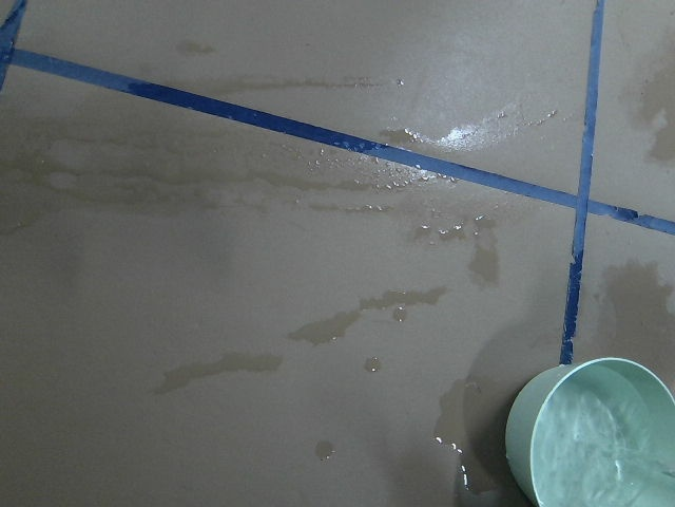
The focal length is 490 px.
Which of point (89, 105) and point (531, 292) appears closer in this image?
point (89, 105)

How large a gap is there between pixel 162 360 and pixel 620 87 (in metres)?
0.395

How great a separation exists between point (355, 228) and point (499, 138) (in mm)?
130

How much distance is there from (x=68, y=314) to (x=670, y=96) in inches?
18.65

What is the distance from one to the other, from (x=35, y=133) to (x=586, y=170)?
0.375 metres

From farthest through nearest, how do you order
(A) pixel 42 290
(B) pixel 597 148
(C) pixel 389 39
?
(B) pixel 597 148, (C) pixel 389 39, (A) pixel 42 290

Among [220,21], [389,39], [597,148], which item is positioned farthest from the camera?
[597,148]

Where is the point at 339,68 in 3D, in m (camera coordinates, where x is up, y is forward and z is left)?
(0.126, 0.330, -0.001)

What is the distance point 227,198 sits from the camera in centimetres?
30.4

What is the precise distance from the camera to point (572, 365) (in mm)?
318

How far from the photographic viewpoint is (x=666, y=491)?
1.062ft

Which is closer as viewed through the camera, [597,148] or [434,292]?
[434,292]

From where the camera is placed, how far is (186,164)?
299mm

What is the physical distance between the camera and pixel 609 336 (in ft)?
1.201

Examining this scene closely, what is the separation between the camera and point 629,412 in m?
0.344

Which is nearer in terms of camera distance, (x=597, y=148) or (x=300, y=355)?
(x=300, y=355)

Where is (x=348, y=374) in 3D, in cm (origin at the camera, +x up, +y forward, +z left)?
(-7.5, 31.3, -0.7)

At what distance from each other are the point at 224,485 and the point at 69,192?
0.192 meters

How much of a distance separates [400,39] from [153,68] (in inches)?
6.56

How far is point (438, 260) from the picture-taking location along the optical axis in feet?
1.103

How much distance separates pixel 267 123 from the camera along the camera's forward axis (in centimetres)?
31.4

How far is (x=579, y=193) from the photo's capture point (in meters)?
0.371

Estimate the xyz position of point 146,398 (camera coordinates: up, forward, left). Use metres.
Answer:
(-0.082, 0.282, 0.110)
